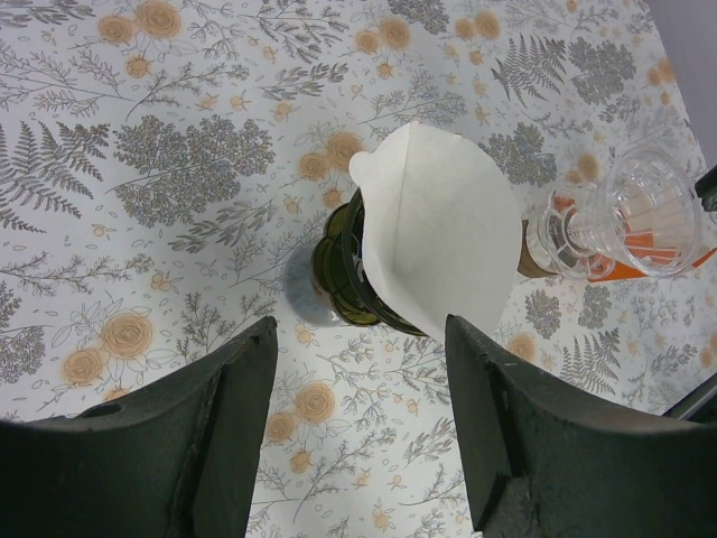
What's the distance from my viewpoint to pixel (622, 21), in mm? Digits only.
694
From the camera, how far is pixel (362, 44), in mm? Digits only.
505
Estimate how far pixel (390, 368) lies from pixel (387, 436) in the physical scene. In mm, please. Digits only.
70
what depth is pixel (297, 119) at
In mm, please. Digits only.
463
What is the distance between the camera and pixel (387, 436), in mm? Digits only.
455
what is the distance from camera to pixel (487, 520) minus the distance to pixel (117, 418)
In mm, please. Digits only.
32
Guess how far pixel (390, 368) is from the lens. In mm, please. Digits only.
466
